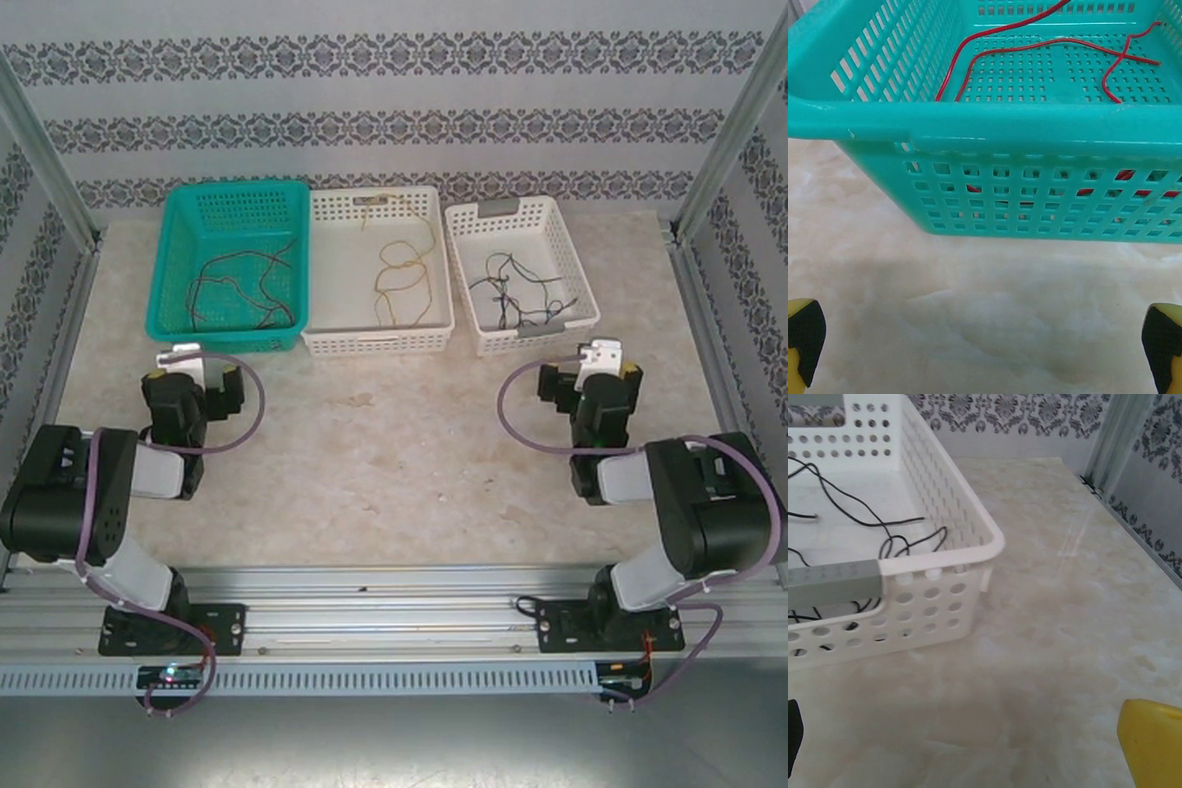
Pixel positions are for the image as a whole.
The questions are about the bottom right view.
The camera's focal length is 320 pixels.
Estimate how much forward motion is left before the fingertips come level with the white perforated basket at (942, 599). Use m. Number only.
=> 0.086
